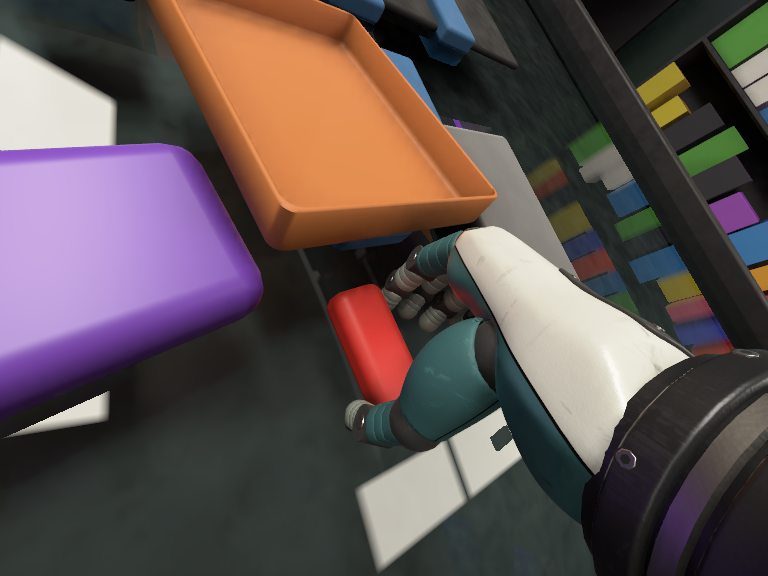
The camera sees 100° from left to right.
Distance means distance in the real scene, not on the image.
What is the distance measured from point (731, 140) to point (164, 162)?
3369mm

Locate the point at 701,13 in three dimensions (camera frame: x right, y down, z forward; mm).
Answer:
(2654, -2294, 2696)

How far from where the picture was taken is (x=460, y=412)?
0.100 metres

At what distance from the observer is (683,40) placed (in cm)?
280.2

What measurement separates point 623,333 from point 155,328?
14.4cm

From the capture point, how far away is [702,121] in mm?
2266

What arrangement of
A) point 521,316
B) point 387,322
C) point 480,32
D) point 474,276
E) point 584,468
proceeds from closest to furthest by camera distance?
point 584,468
point 521,316
point 474,276
point 387,322
point 480,32

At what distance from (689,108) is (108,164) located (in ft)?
12.096

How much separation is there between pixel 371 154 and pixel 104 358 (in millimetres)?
182

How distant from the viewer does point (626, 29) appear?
2.633 metres

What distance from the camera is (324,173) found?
18.5 centimetres

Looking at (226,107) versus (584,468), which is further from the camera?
(226,107)

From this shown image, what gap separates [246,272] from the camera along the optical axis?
0.465 feet

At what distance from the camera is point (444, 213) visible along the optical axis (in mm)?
196

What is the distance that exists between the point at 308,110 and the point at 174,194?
117 mm

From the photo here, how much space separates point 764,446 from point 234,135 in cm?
17.5

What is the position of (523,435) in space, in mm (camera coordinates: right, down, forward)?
(34, 35, 78)

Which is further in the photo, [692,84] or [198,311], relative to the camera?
[692,84]

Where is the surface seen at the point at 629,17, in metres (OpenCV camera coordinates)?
(1.983, -2.185, 2.606)

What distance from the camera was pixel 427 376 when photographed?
4.07 inches

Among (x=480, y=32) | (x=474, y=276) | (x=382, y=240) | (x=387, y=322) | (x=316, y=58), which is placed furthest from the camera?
(x=480, y=32)

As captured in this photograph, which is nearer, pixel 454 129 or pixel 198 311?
pixel 198 311

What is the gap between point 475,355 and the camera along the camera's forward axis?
0.096 m
